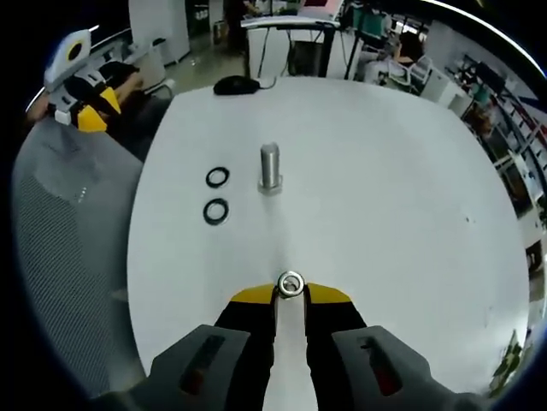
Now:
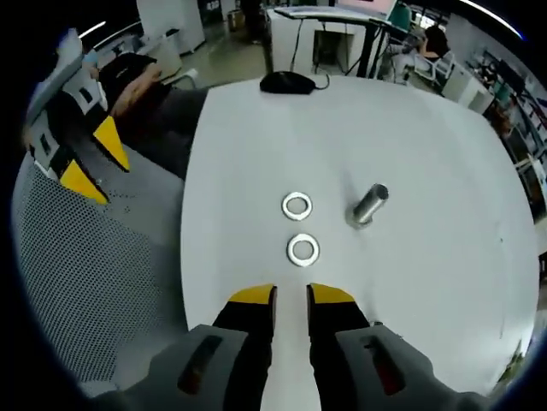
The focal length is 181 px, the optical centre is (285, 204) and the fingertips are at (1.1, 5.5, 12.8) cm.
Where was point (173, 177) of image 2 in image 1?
[134, 160]
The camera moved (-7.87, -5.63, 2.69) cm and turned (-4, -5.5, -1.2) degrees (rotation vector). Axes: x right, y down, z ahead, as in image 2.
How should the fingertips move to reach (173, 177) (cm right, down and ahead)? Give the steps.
Same point in image 1: (134, 160)
Lens distortion: too large to triangulate
Depth ≈ 22.0 cm
Right of the camera ≈ -16.0 cm
Down from the camera ≈ -3.8 cm
Offset = (right, down, depth) - fingertips = (-16.0, -3.8, 22.0) - (1.1, 5.5, 12.8) = (-17.1, -9.3, 9.2) cm
Between the fingers? no
